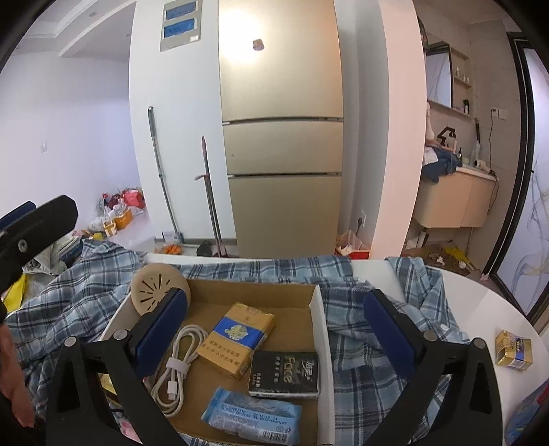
Measured point to point, the surface at (270, 241) and the surface at (116, 119) are 2.956 metres apart.
Measured point to point, the surface at (356, 185) and the surface at (412, 104) are 0.722 metres apart.
Measured point to point, the surface at (322, 191) and the surface at (220, 65) are 0.735 metres apart.
The camera is separated from the surface at (116, 119) by 2.091 metres.
From where the picture was taken, the surface at (207, 175) is about 1.108 metres away.
Comparing how far the surface at (270, 241) and the surface at (220, 65) are from the camera, the nearer is the surface at (220, 65).
